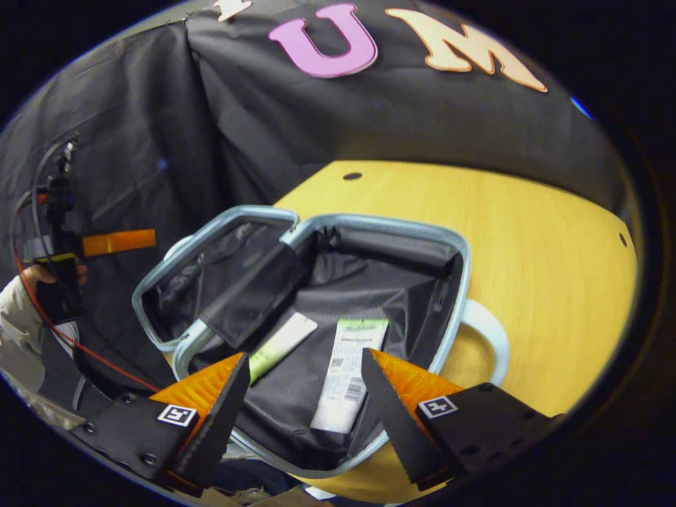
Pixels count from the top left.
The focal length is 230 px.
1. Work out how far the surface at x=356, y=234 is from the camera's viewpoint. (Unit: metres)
0.324
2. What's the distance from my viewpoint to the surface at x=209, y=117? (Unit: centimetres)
57.8
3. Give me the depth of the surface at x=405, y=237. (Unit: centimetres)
29.0
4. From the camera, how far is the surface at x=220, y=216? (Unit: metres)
0.426
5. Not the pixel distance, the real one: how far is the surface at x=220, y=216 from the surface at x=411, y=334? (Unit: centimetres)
43.3
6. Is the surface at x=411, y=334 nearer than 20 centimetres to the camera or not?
No.
